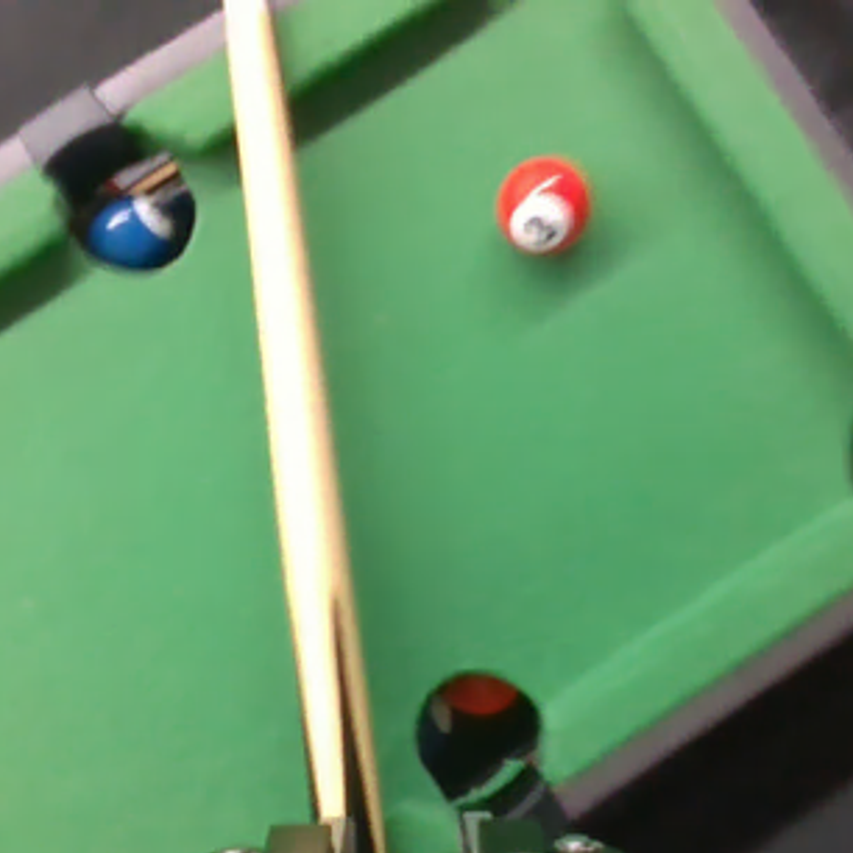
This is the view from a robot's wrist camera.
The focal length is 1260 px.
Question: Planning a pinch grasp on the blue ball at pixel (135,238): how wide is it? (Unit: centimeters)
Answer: 2.5

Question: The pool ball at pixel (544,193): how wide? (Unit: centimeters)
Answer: 2.4

